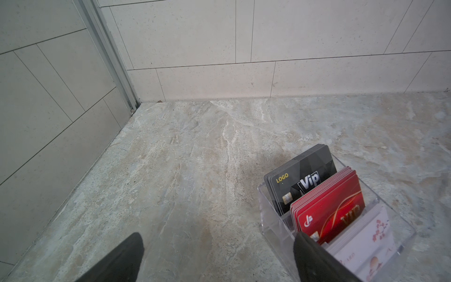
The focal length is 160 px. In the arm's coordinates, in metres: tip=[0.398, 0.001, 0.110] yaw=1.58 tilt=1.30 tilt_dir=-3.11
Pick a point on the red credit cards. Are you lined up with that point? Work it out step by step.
Red credit cards: pixel (329, 207)
Going straight down, the gripper lands at: (224, 281)
Offset right in the image ≈ 0.105 m
Offset up in the image ≈ 0.040 m
Image right, in the arm's axes = (cos(yaw), sin(yaw)) = (cos(1.58), sin(1.58)) = (-0.009, 1.000)
Image up, in the arm's axes = (-sin(yaw), cos(yaw)) = (-1.000, -0.009)
Move = offset right × image right + offset up × image up = 0.105 × (-0.009, 1.000) + 0.040 × (-1.000, -0.009) = (-0.041, 0.105) m
New position = tip + move = (0.398, 0.001) + (-0.041, 0.105) = (0.357, 0.106) m
Distance to move = √((-0.041)² + 0.105²) = 0.113 m
Lined up (within 0.02 m)? 0.113 ≥ 0.02, so no
